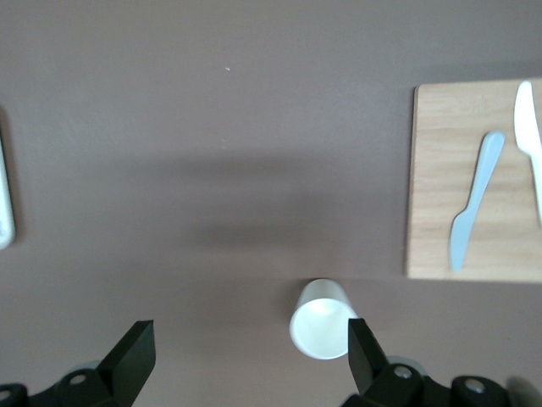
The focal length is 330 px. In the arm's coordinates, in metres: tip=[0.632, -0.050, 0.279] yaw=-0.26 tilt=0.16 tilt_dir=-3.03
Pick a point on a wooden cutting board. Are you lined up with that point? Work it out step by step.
Wooden cutting board: at (454, 114)
Going straight down, the gripper lands at: (294, 212)
Error right in the picture ≈ 0.188 m
Error up in the picture ≈ 0.121 m
Picture right, in the arm's axes = (cos(yaw), sin(yaw)) = (cos(-0.26), sin(-0.26)) = (0.966, -0.257)
Picture up, in the arm's axes = (-sin(yaw), cos(yaw)) = (0.257, 0.966)
Move = error right · picture right + error up · picture up = 0.188 · (0.966, -0.257) + 0.121 · (0.257, 0.966) = (0.213, 0.069) m
New position = tip + move = (0.632, -0.050) + (0.213, 0.069) = (0.845, 0.019) m
Length of the move = √(0.213² + 0.069²) = 0.224 m
Lined up (within 0.02 m)? 0.224 ≥ 0.02, so no
